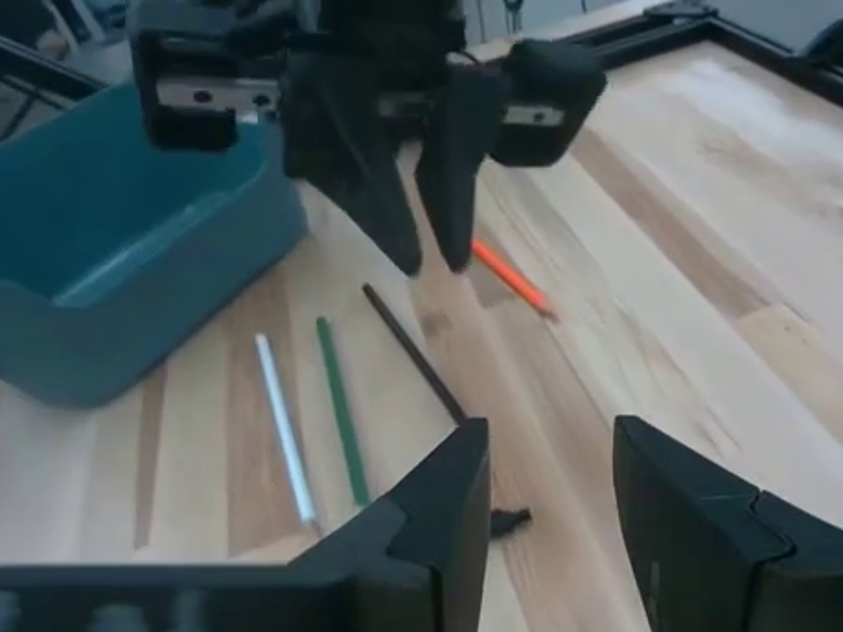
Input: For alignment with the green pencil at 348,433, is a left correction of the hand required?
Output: yes
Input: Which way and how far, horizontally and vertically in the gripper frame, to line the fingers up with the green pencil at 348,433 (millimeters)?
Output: 97 mm left; 121 mm down
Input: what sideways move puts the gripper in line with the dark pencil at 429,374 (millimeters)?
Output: 52 mm left
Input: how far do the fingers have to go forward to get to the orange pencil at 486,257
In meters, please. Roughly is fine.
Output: ~0.34 m
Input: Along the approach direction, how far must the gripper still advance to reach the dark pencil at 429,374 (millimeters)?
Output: ~240 mm
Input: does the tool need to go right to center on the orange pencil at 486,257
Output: no
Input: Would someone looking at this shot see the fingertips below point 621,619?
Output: no
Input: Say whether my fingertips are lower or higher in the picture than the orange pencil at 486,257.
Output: lower
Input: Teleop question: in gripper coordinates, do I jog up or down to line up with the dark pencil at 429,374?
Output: down
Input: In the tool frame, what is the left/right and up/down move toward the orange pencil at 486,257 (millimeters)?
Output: 18 mm left; 47 mm down
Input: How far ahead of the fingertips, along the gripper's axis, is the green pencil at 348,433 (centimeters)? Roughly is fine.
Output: ~21 cm
